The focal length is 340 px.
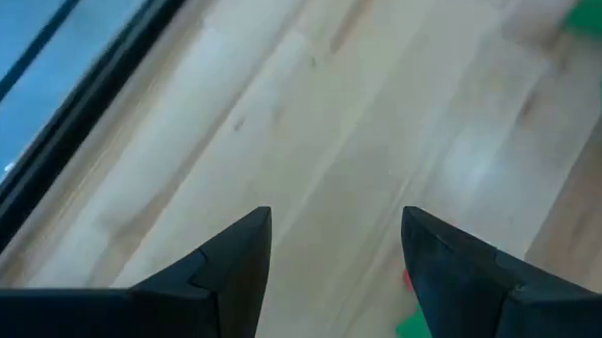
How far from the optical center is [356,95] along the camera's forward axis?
24.7cm

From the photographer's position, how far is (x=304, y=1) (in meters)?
0.273

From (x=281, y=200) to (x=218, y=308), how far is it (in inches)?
7.12

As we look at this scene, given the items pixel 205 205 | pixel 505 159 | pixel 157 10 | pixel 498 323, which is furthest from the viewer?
pixel 157 10

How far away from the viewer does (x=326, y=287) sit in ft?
0.727

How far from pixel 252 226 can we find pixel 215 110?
0.195 meters

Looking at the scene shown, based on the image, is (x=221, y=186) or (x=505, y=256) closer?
(x=505, y=256)

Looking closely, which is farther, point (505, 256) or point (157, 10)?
point (157, 10)

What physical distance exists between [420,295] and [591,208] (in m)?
0.185

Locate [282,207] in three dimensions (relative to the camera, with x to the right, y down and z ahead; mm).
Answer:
(-13, 27, 239)

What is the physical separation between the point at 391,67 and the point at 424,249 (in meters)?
0.190

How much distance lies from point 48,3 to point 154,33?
12.0 cm

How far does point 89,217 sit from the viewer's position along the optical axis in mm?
264

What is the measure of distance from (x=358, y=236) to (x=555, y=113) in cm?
15.6

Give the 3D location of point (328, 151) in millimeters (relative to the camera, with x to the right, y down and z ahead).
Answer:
(20, -13, 242)

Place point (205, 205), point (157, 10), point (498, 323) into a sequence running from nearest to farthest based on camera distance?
point (498, 323) → point (205, 205) → point (157, 10)

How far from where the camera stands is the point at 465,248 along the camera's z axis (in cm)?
7.6

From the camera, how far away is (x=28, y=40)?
1.008ft

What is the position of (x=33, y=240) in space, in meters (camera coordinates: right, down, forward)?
(-0.209, 0.056, 0.267)

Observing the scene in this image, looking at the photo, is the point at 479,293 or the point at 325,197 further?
the point at 325,197

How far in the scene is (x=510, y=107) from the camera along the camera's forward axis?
0.226 m

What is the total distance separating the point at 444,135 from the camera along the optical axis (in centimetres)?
23.0

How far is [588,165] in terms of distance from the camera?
0.209 m
